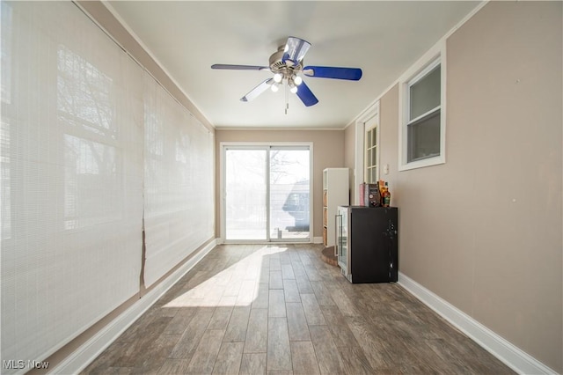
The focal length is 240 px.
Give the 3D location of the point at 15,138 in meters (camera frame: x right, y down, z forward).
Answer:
(-1.20, -0.22, 1.08)

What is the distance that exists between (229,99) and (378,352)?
3.25m

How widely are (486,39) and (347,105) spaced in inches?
81.3

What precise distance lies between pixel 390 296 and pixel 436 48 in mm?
2360

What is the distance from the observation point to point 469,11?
68.3 inches

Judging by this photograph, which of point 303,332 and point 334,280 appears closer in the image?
point 303,332

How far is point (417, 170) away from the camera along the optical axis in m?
2.44

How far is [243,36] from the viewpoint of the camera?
6.55 ft

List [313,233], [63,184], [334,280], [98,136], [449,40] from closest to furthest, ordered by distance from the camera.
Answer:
[63,184] < [98,136] < [449,40] < [334,280] < [313,233]

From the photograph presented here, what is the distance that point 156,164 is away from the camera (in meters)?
2.36

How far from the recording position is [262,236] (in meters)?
4.99

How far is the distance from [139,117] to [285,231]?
3.57m

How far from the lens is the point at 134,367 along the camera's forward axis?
145 centimetres

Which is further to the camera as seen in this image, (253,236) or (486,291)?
(253,236)

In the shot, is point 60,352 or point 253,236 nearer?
point 60,352

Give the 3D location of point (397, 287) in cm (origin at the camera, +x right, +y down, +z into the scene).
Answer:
(127, 109, 263)

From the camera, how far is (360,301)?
7.55ft

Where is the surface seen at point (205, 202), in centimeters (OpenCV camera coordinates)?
(-130, 25, 409)

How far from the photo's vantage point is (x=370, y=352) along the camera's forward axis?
157cm

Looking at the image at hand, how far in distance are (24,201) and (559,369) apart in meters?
2.78

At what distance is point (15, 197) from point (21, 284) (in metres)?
0.40

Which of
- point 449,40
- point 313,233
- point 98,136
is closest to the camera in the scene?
point 98,136

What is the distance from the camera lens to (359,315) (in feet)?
6.68
